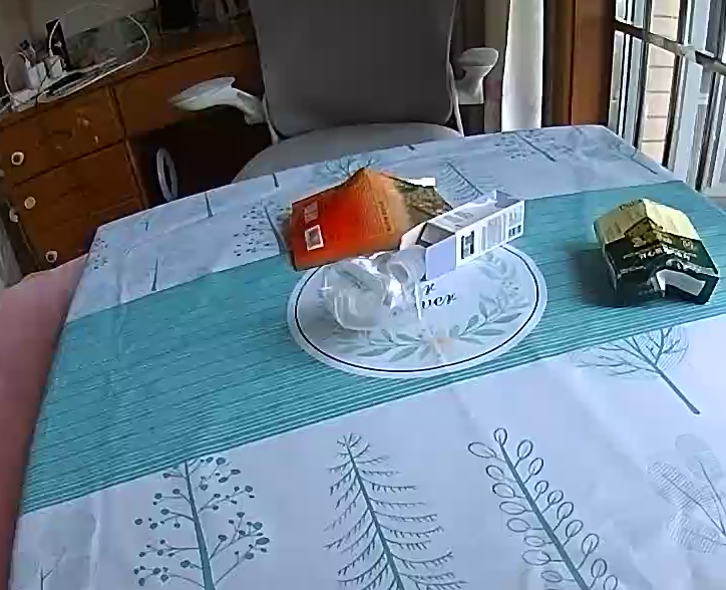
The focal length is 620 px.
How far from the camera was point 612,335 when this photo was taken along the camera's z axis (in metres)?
0.416

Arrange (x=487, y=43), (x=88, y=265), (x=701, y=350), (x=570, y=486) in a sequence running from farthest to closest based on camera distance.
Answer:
(x=487, y=43) > (x=88, y=265) > (x=701, y=350) > (x=570, y=486)

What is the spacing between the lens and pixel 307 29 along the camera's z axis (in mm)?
1287

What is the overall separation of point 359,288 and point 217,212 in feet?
1.040

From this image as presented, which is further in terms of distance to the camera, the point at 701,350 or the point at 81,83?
the point at 81,83

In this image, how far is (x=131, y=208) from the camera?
1530 millimetres

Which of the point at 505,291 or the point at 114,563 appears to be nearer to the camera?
the point at 114,563

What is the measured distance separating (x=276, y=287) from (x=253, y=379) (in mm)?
117

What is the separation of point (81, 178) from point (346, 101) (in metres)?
0.680

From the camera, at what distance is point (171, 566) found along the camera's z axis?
313 mm

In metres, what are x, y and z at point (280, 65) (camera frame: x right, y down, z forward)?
(-0.198, -0.525, 1.328)

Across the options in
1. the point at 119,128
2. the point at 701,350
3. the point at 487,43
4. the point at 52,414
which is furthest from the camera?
the point at 119,128

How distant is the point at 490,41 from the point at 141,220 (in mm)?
869

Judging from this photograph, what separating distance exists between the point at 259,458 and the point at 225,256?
0.887 ft

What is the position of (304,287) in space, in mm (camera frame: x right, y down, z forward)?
(-49, -7, 520)

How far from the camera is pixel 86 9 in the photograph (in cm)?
160.9

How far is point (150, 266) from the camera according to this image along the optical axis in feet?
1.986

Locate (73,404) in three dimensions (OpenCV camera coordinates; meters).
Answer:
(-0.232, 0.073, 0.448)

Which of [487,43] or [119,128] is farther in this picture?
[119,128]

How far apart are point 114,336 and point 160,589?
0.268m

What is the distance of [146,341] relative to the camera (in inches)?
19.53

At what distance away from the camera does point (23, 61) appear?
1.420 meters

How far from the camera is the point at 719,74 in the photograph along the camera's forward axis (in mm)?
889
